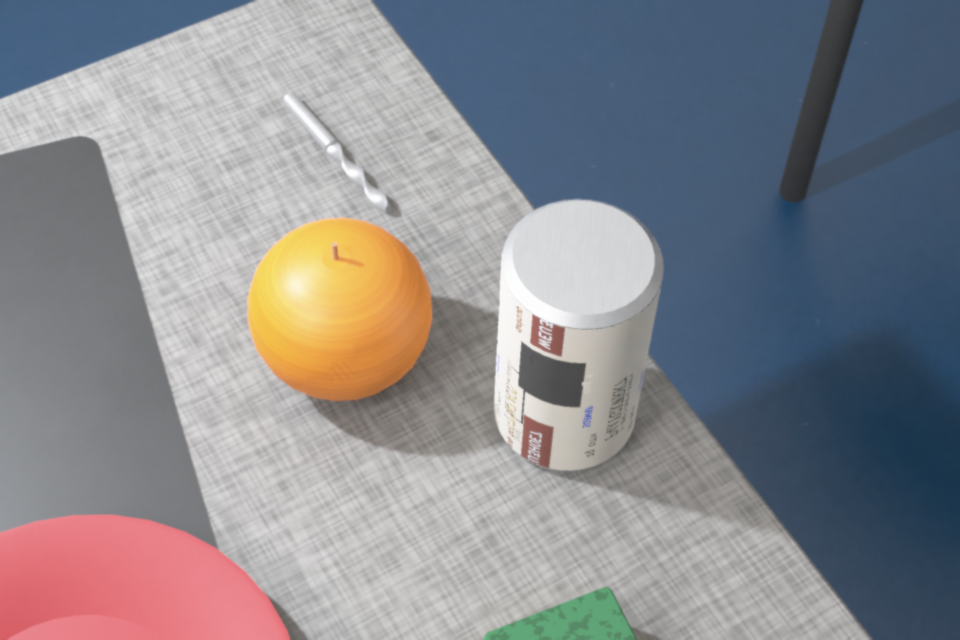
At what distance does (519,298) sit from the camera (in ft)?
2.09

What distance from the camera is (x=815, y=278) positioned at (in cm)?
155.3

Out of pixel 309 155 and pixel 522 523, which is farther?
pixel 309 155

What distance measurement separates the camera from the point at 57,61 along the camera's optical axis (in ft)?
5.58

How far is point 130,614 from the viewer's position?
0.68 metres

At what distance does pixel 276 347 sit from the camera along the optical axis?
0.70 metres

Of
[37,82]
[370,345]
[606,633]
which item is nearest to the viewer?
[606,633]

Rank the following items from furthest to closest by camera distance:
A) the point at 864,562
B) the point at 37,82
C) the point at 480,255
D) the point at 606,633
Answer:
the point at 37,82, the point at 864,562, the point at 480,255, the point at 606,633

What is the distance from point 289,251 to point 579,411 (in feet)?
0.48

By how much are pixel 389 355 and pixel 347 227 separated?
6.1cm

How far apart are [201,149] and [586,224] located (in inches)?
10.48

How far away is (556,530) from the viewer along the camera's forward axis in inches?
27.92

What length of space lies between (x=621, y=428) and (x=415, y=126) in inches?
8.89

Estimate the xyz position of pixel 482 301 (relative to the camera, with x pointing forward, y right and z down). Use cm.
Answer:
(78.1, 0.1, -0.9)

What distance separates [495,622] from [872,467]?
82.6 cm

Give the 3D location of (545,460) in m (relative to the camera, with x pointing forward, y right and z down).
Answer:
(0.717, 0.030, 0.063)

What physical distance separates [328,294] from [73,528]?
5.88 inches

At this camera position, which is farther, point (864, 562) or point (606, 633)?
point (864, 562)

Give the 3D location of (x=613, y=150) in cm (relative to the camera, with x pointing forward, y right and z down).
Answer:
(164.3, 13.8, -17.5)

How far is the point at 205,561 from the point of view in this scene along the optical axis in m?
0.68

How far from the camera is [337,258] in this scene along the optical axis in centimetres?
69.5

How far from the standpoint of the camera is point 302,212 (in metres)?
0.81

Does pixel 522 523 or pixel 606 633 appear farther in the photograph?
pixel 522 523
